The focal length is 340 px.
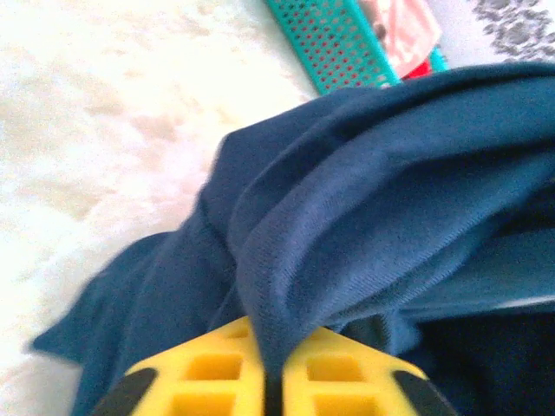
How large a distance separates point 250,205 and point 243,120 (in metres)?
0.258

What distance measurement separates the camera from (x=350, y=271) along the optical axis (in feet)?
0.234

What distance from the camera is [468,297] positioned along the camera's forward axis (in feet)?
0.311

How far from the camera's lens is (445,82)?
8.2 centimetres

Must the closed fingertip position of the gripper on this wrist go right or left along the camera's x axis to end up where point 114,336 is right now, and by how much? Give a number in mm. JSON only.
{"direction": "left", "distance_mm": 75}

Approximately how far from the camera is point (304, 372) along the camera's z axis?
0.064 metres

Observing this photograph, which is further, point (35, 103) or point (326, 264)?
point (35, 103)

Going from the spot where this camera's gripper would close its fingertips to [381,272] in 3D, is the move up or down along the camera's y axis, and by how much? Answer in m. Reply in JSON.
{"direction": "up", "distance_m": 0.021}

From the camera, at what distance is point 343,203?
7.6cm

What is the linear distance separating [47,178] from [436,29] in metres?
0.570

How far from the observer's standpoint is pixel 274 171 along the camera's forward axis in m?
0.095

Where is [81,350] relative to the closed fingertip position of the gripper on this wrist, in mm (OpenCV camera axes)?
(-97, 36, 77)

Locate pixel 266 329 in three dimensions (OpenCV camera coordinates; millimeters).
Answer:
(-1, 24, 68)

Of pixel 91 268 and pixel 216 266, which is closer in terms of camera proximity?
pixel 216 266

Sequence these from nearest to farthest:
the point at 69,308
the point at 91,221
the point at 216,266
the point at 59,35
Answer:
1. the point at 216,266
2. the point at 69,308
3. the point at 91,221
4. the point at 59,35

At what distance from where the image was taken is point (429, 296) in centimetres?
9.7

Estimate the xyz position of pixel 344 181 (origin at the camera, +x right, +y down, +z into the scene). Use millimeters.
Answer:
(16, -7, 76)

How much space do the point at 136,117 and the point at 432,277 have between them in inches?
9.65

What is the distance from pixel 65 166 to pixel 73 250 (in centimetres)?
5.5

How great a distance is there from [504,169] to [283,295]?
0.057 m

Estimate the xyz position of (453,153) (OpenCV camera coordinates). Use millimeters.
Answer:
(41, -13, 76)

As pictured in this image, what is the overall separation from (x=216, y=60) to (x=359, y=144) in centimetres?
30.6

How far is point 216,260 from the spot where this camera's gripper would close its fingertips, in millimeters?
40

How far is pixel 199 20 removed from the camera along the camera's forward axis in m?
0.349

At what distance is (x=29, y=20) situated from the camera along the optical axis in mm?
230

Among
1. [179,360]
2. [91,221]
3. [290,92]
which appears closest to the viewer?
[179,360]
